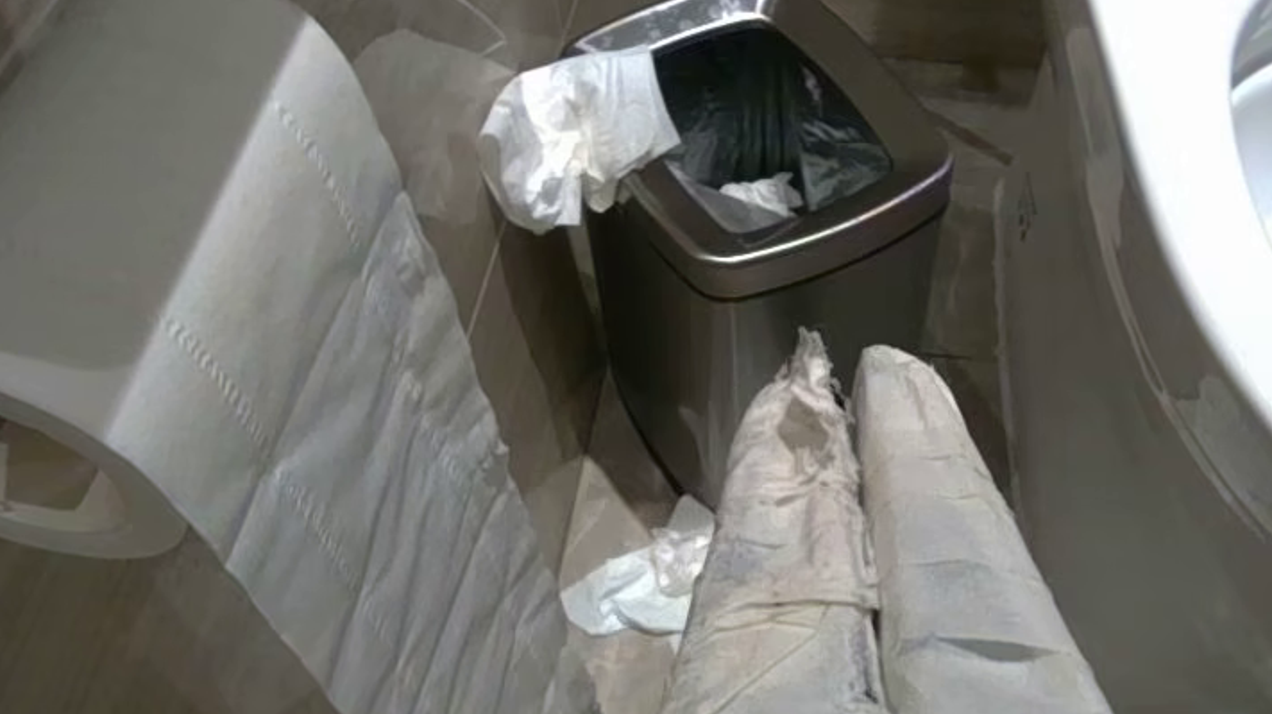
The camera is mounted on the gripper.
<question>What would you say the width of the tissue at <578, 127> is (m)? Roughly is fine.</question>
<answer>It measures about 0.11 m.</answer>
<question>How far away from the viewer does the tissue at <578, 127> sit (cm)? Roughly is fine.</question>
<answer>66 cm from the camera.</answer>
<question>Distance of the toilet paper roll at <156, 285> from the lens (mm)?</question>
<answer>195 mm, roughly.</answer>
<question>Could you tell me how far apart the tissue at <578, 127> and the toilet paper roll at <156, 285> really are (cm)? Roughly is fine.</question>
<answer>I get 49 cm.</answer>
